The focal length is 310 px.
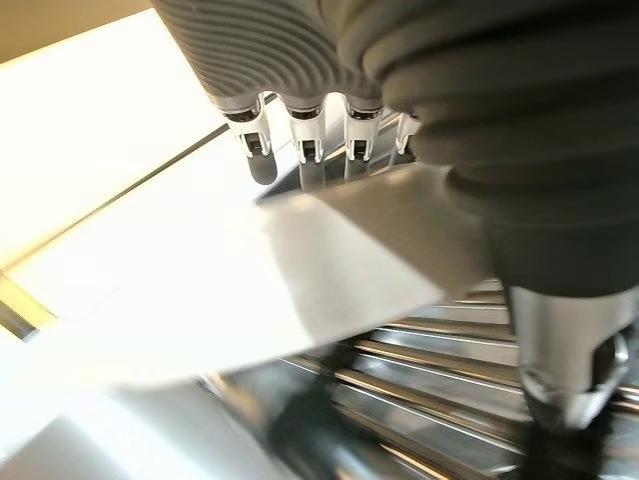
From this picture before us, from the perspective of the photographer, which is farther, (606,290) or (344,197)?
(344,197)

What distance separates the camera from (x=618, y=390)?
116 millimetres

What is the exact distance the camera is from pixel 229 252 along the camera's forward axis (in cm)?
11.3

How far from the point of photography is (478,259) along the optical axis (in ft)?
0.289

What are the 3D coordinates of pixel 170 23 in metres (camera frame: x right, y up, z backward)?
(-0.033, 0.049, -0.066)

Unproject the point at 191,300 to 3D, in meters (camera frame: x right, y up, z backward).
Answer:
(-0.052, -0.016, -0.119)

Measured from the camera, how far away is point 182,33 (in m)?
0.068

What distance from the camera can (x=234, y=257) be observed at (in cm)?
11.3

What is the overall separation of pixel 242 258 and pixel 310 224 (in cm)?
2.8

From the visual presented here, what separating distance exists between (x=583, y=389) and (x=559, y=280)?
0.129ft

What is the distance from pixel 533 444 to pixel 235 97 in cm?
17.7

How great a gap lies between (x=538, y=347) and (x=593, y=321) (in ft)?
0.048

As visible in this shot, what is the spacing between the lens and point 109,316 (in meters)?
0.134

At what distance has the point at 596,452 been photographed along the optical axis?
0.372ft

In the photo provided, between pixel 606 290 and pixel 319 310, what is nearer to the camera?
pixel 606 290

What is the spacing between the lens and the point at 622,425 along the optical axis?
0.113 metres

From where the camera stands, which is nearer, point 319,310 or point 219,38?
point 219,38

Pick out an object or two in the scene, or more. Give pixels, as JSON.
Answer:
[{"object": "plate", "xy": [329, 260]}]
